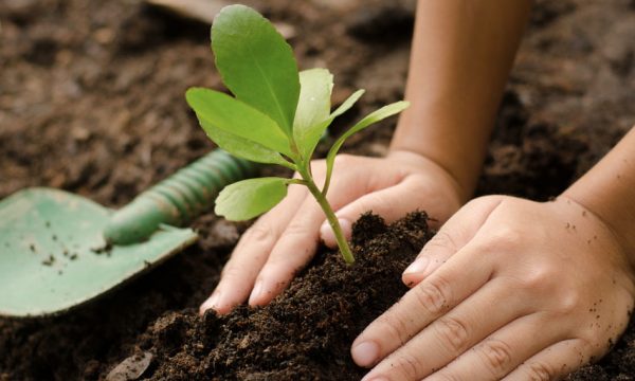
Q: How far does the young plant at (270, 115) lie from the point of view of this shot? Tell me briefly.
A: Close to 44.7cm.
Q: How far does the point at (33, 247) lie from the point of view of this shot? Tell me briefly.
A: Close to 61.7cm.
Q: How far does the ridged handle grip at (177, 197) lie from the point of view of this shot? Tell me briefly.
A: Close to 61.4cm.
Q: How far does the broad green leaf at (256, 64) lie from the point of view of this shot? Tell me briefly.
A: Close to 43.9cm.
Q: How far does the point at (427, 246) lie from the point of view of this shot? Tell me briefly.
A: Close to 50.9cm.
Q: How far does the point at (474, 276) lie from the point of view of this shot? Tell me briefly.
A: Close to 49.0cm.
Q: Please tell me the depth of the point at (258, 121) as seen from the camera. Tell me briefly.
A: The point at (258, 121) sits about 43.3cm away.
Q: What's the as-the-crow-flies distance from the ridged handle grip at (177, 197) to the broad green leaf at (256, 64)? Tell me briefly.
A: It comes to 19.1cm.
